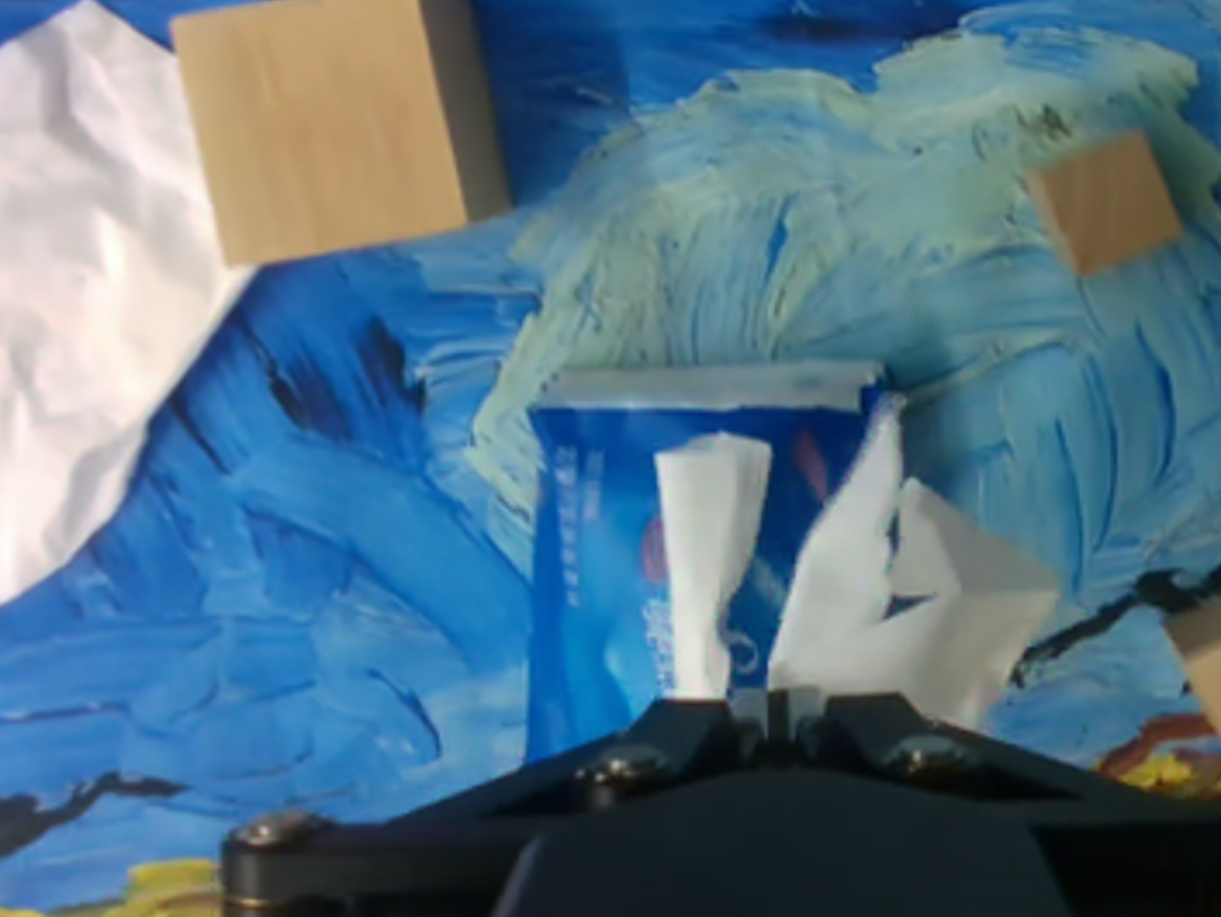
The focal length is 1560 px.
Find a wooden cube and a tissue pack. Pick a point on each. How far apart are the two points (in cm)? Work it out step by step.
Wooden cube: at (1098, 192), depth ≈ 40.5 cm
Tissue pack: at (613, 416), depth ≈ 39.6 cm
Difference in the image plane ≈ 13.7 cm
Depth difference = 40.5 − 39.6 = 0.9 cm
Straight-line distance = √(difference in the image plane² + depth difference²) = √(13.7² + 0.9²) = 13.7 cm
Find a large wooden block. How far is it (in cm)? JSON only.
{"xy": [337, 77], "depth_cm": 37.0}
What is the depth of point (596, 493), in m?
0.389
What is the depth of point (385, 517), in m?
0.440
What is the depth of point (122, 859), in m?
0.451
